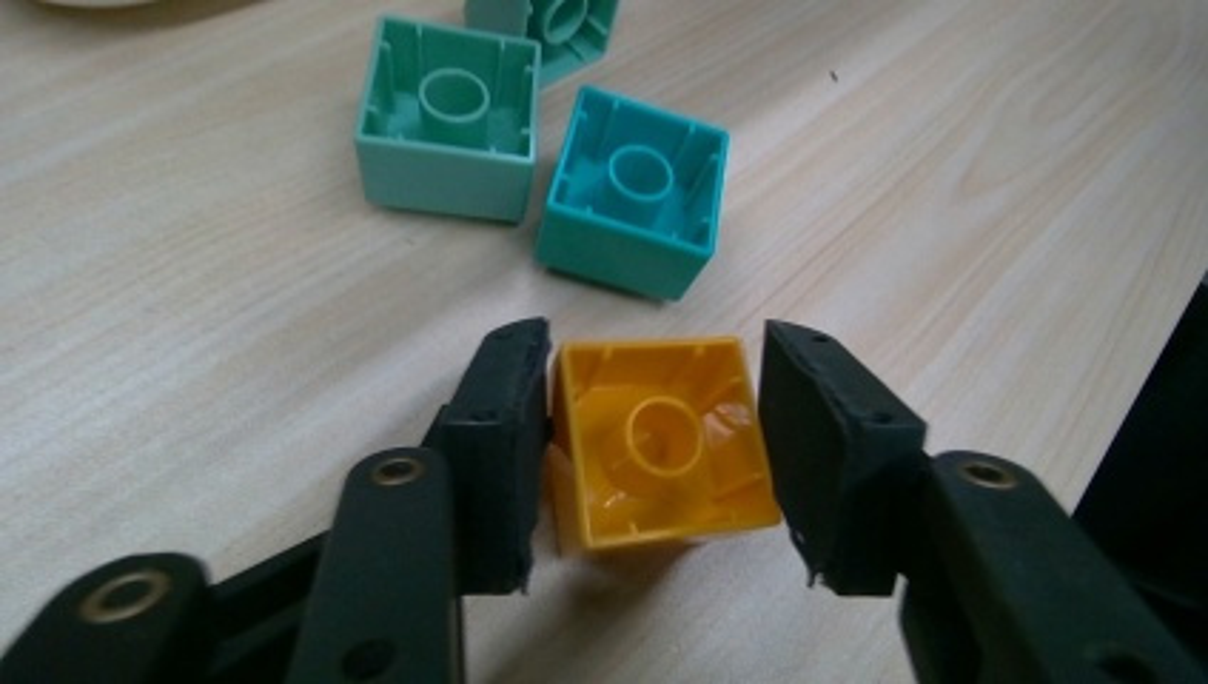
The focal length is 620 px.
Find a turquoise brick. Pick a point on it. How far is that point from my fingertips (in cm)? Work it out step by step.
Where the fingertips would meet: at (660, 377), depth ≈ 11.2 cm
Turquoise brick: at (628, 235), depth ≈ 11.1 cm
Ahead = object depth - fingertip depth = 11.1 - 11.2 = -0.1 cm
Right of the fingertips ≈ -0.6 cm
Down from the fingertips ≈ -2.6 cm
Straight-line distance = √(ahead² + right² + down²) = √((-0.1)² + (-0.6)² + (-2.6)²) = 2.7 cm
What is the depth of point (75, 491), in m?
0.095
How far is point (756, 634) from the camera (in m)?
0.109
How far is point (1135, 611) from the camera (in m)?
0.041
